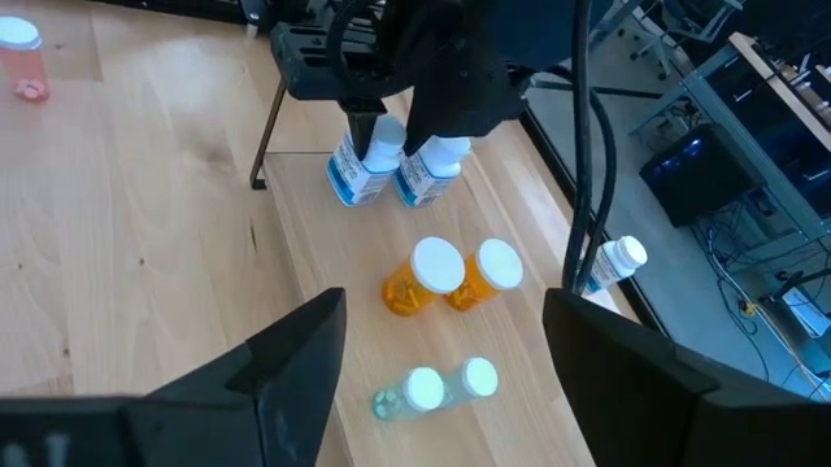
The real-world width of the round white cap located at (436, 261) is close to 0.044 metres.
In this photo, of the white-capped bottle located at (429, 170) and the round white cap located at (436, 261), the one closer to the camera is the round white cap.
